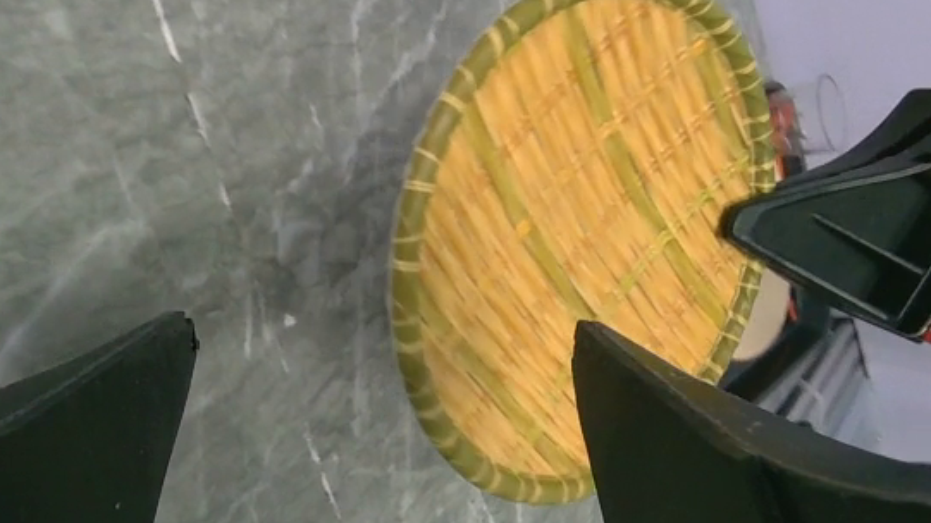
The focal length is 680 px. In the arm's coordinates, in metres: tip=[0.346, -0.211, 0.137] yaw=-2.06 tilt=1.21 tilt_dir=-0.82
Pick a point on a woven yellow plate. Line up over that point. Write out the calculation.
Woven yellow plate: pixel (589, 143)
Where the gripper would land: (169, 352)
Offset right in the image ≈ 0.086 m
Offset up in the image ≈ 0.068 m
Image right, in the arm's axes = (cos(yaw), sin(yaw)) = (cos(-2.06), sin(-2.06)) = (-0.470, -0.883)
Image up, in the arm's axes = (-sin(yaw), cos(yaw)) = (0.883, -0.470)
Move = offset right * image right + offset up * image up = 0.086 * (-0.470, -0.883) + 0.068 * (0.883, -0.470) = (0.020, -0.108) m
Goal = tip + move = (0.346, -0.211) + (0.020, -0.108) = (0.366, -0.319) m
Length of the move = sqrt(0.020^2 + (-0.108)^2) = 0.110 m
Lined up before the move (within 0.02 m)? 0.110 >= 0.02, so no
